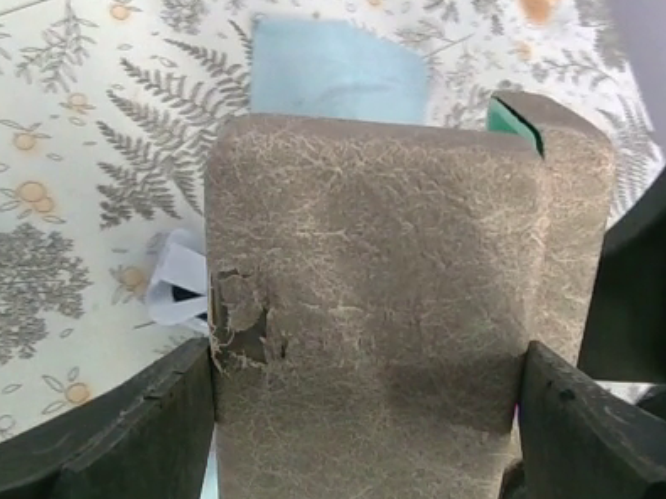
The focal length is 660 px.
[request] I need to know if the point at (x=587, y=429) is closer than 4 centimeters to the camera.
[reply] No
[request] Determine whether the case seen at (x=370, y=368) is located at a distance greater than 20 centimeters from the camera.
[reply] No
[request] Please identify which of the point at (x=663, y=265) and the point at (x=171, y=403) is nearest the camera.
[reply] The point at (x=171, y=403)
[request] What's the depth of the point at (x=132, y=427) in this frame, in centimeters?
[reply] About 9.5 centimeters
[request] How far off is the point at (x=380, y=434) from whoever took this picture, in centimeters?
[reply] About 14.0 centimeters
[request] distance camera the point at (x=81, y=120)
[centimeters]
[reply] About 33.3 centimeters
[request] What's the 3D distance the point at (x=636, y=285) to the case seen at (x=370, y=368), in centimeters?
[reply] About 12.7 centimeters
[request] what depth is the point at (x=636, y=285) at
[centimeters]
[reply] About 21.7 centimeters
